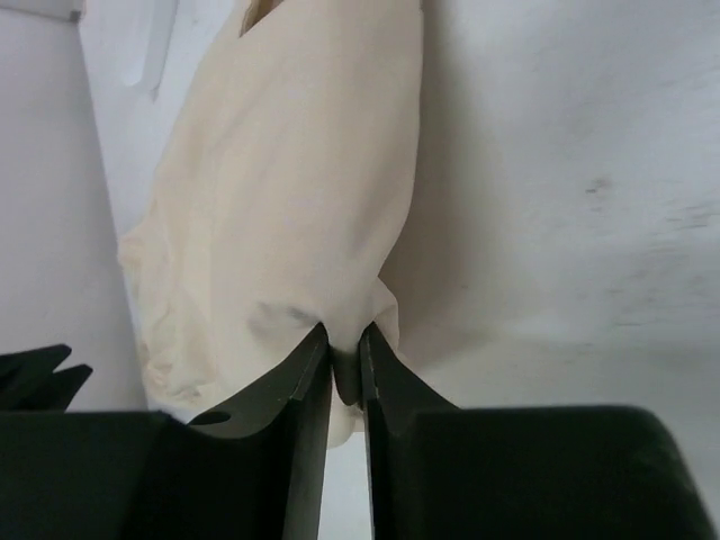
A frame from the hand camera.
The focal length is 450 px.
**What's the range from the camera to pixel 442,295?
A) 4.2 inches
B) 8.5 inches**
B

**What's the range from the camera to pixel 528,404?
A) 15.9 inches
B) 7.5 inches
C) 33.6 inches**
B

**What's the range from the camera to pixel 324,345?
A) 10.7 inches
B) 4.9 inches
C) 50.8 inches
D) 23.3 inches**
B

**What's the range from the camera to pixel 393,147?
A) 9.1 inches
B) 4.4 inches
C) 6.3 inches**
C

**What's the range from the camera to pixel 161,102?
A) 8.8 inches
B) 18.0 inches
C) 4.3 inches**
B

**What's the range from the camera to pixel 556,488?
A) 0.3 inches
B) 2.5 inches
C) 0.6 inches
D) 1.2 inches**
D

